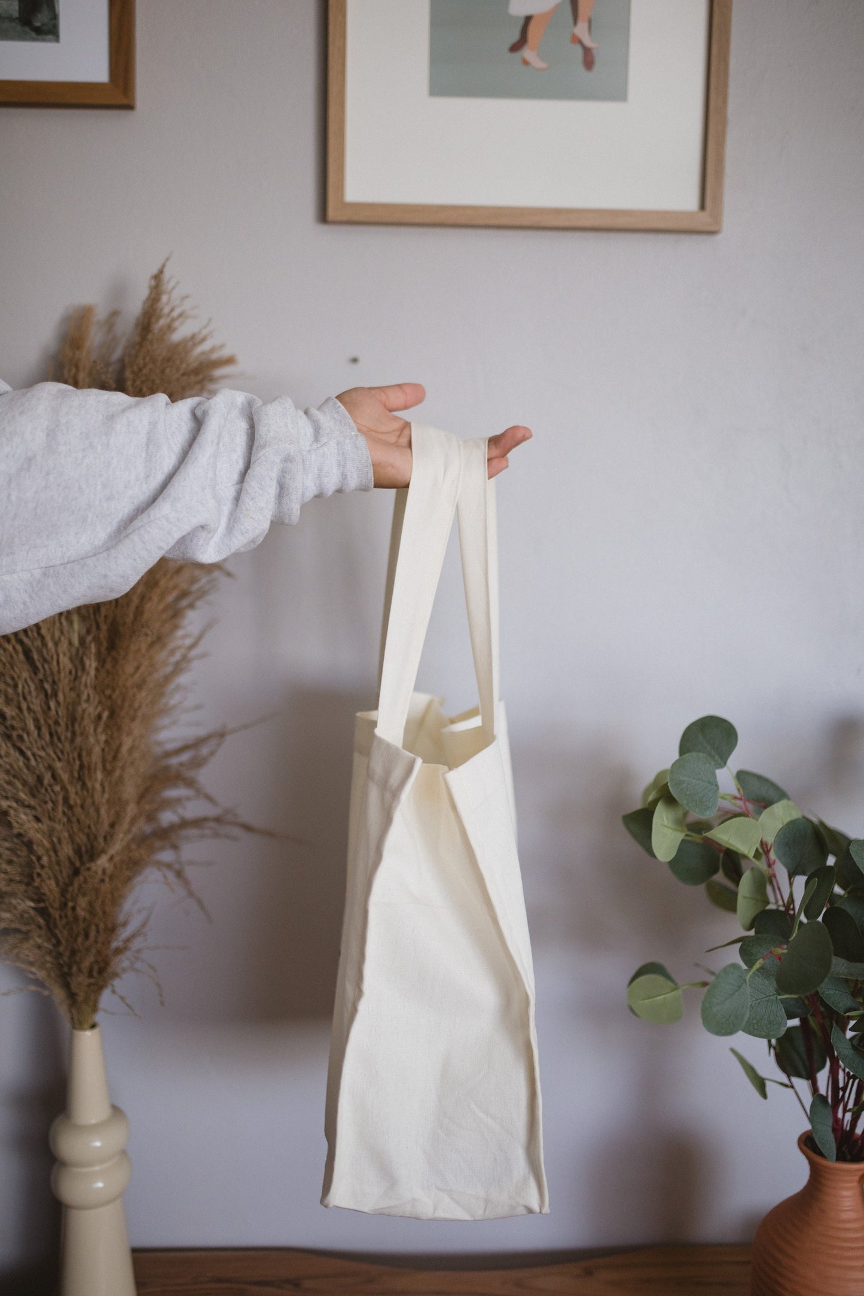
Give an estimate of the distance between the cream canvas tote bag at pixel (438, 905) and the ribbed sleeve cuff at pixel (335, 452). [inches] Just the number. 15.6
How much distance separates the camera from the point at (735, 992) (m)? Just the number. 0.978
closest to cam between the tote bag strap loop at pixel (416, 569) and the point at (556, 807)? tote bag strap loop at pixel (416, 569)
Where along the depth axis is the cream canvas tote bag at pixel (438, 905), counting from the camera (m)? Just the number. 0.985
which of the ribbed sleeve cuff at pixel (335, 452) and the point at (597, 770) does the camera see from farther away point at (597, 770)
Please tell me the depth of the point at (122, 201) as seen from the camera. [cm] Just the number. 121.0
